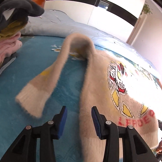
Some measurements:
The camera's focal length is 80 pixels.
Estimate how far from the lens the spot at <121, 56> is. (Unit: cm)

roughly 51.1 cm

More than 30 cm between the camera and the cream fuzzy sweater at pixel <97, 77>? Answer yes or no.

no

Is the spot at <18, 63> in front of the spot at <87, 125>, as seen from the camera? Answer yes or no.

no

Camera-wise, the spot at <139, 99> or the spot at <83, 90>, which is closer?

the spot at <83, 90>

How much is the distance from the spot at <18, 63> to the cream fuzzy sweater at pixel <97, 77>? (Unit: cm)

roughly 26.5 cm

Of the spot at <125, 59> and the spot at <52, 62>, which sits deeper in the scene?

the spot at <125, 59>

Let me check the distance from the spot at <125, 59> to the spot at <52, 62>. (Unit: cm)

roughly 49.6 cm

